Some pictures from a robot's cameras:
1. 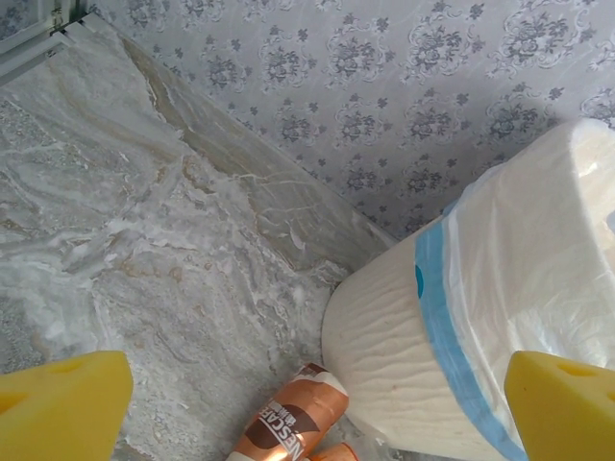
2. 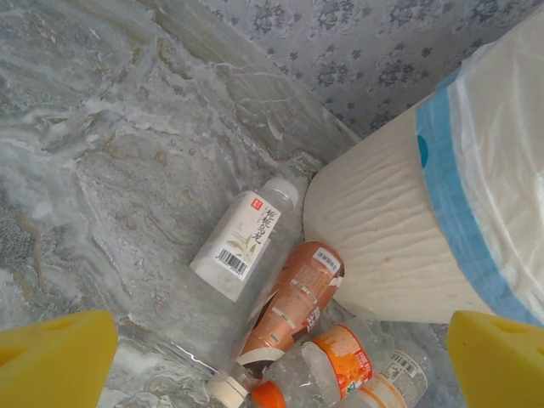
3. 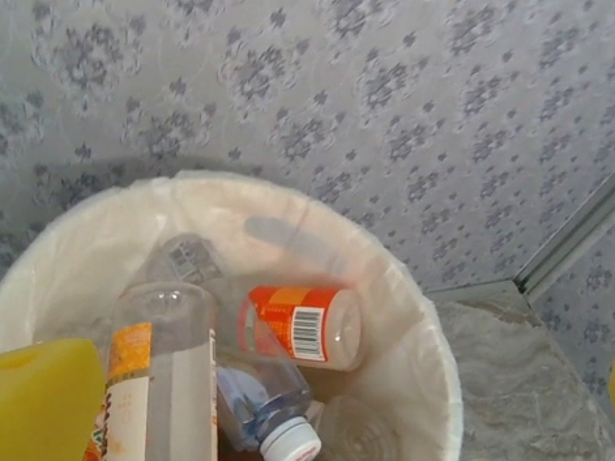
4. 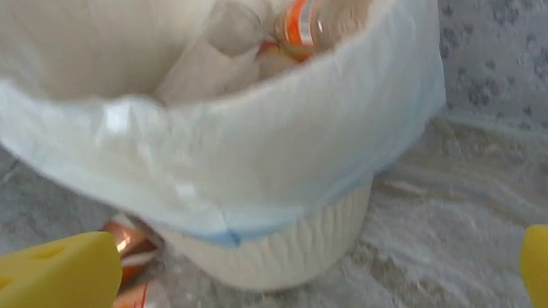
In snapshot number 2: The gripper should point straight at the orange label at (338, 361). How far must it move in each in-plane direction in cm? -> right by 5.5, then down by 19.3
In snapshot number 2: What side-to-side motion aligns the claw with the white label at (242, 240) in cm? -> left by 3.2
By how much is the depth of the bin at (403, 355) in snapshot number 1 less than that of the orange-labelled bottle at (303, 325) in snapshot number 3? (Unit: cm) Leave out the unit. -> 5.3
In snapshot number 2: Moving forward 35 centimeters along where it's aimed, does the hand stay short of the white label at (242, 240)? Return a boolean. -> False
